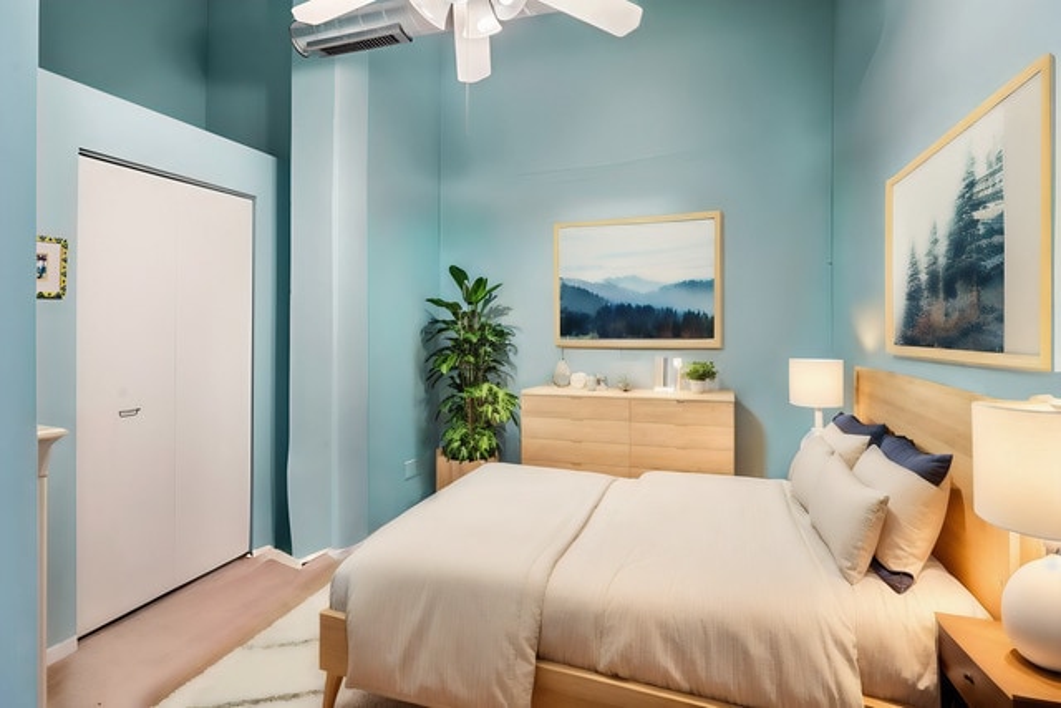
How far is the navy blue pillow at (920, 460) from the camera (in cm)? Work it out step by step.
Endpoints: (878, 445), (949, 472)
True span ≈ 24.7 cm
Span in pixels = √((949 − 878)² + (472 − 445)²) = 76 px
Focal length ≈ 540 px
Depth = focal length × true span ÷ span in pixels = 540 × 24.7 ÷ 76 = 175.5 cm
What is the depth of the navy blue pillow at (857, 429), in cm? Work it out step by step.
Endpoints: (832, 418), (885, 435)
True span ≈ 25.4 cm
Span in pixels = √((885 − 832)² + (435 − 418)²) = 56 px
Depth = focal length × true span ÷ span in pixels = 540 × 25.4 ÷ 56 = 244.9 cm
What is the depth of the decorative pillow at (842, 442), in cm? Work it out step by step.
Endpoints: (823, 427), (861, 455)
True span ≈ 19.3 cm
Span in pixels = √((861 − 823)² + (455 − 427)²) = 47 px
Depth = focal length × true span ÷ span in pixels = 540 × 19.3 ÷ 47 = 221.7 cm
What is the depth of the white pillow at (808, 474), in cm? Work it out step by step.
Endpoints: (823, 436), (794, 498)
True span ≈ 30.0 cm
Span in pixels = √((823 − 794)² + (498 − 436)²) = 68 px
Depth = focal length × true span ÷ span in pixels = 540 × 30.0 ÷ 68 = 238.2 cm
